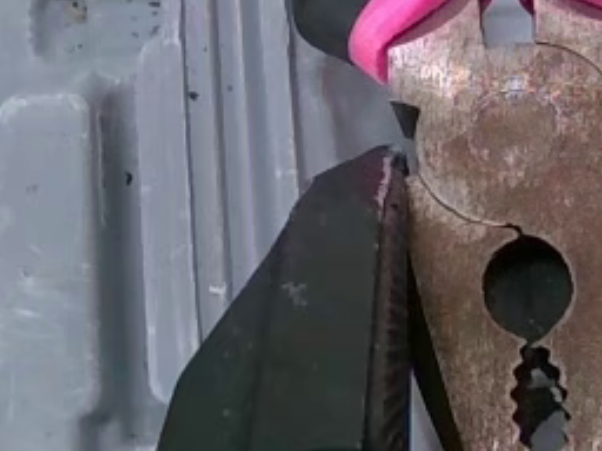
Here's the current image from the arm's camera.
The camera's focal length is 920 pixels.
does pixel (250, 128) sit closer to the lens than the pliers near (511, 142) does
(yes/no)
no
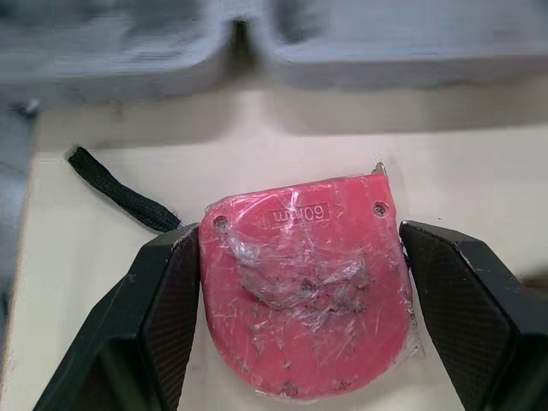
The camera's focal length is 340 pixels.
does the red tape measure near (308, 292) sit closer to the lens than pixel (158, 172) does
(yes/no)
yes
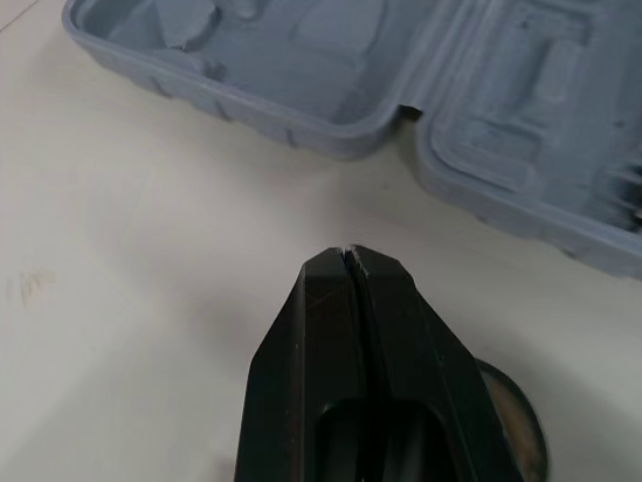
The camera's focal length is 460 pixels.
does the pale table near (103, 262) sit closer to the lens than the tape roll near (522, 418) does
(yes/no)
no
